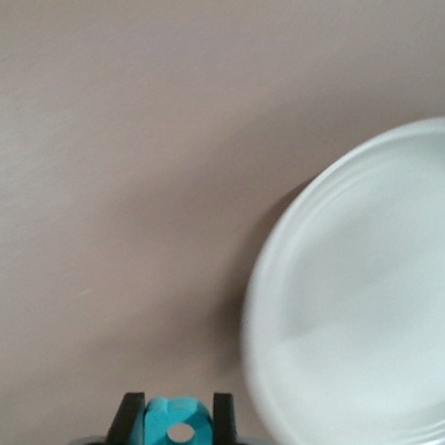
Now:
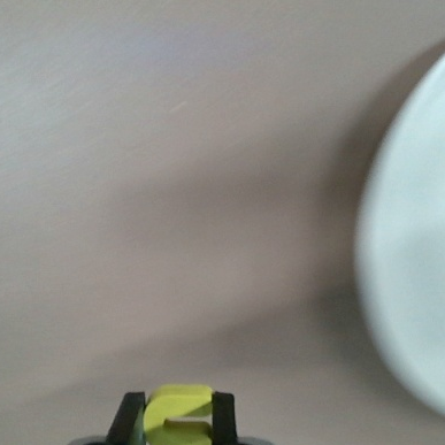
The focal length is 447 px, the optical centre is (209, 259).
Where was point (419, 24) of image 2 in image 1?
[263, 188]
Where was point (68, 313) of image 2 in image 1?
out of view
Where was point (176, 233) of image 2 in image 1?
[108, 387]
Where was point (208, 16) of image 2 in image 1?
[95, 218]
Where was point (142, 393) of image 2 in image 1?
on the gripper
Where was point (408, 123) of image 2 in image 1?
[269, 273]
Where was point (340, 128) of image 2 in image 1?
[222, 277]
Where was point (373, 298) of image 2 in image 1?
[276, 411]
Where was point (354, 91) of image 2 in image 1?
[226, 248]
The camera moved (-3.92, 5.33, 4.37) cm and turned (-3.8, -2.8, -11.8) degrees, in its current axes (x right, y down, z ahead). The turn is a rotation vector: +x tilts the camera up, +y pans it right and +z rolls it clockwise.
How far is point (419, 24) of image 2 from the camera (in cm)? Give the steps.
Same point in image 1: (263, 188)
Lens distortion: small
With the camera's turn undone = (263, 188) rotated by (3.8, 2.8, 11.8) degrees = (303, 172)
Disparity in y = 172 - 24 = 148 px
Pixels from centre = 172 - 259 = -87 px
Depth = (focal length · move down - pixels from centre · move ahead) / disparity = (447 · 5.33 - (-87) · 4.37) / 148 = (2382.51 - (-380.19)) / 148 = 2762.7 / 148 = 18.7 cm
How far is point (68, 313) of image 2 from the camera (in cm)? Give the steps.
Same point in image 1: out of view, so can't triangulate
Estimated depth ≈ 21.0 cm
